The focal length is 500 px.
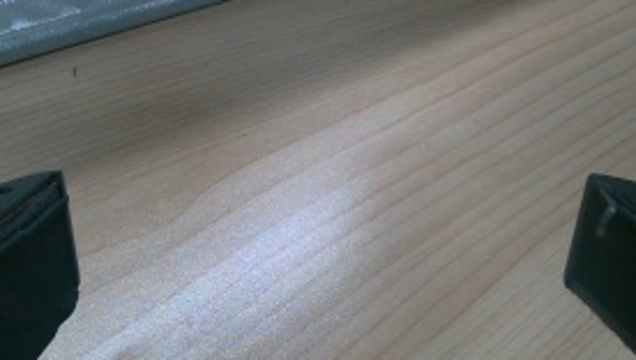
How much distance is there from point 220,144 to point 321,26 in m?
0.076

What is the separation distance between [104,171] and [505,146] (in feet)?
0.478

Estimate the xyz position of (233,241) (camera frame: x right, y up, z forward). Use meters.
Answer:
(-0.026, -0.019, 0.150)

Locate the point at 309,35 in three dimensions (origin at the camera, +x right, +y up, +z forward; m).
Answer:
(-0.004, 0.059, 0.208)

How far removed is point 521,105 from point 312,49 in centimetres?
8.9

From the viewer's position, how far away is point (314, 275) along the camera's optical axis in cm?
15.0

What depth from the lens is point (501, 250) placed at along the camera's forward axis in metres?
0.169

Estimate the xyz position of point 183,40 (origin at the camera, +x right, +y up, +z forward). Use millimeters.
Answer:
(-52, 54, 192)

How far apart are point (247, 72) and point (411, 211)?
0.080m

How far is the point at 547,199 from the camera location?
0.610 ft

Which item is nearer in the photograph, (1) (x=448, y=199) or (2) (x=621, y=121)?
(1) (x=448, y=199)

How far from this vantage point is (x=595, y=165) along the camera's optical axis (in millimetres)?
201

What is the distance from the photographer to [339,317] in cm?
14.4

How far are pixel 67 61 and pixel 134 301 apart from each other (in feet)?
0.311

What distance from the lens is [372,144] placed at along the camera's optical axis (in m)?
0.183

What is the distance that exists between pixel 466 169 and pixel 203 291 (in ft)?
0.342

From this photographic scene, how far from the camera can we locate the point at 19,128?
15.6cm

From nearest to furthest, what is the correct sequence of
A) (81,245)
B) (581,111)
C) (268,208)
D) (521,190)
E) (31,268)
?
(31,268)
(81,245)
(268,208)
(521,190)
(581,111)

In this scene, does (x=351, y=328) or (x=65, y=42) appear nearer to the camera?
(x=351, y=328)

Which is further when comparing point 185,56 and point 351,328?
point 185,56

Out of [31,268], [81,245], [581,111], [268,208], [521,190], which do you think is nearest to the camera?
[31,268]

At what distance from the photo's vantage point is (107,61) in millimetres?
179

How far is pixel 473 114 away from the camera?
20.3 cm
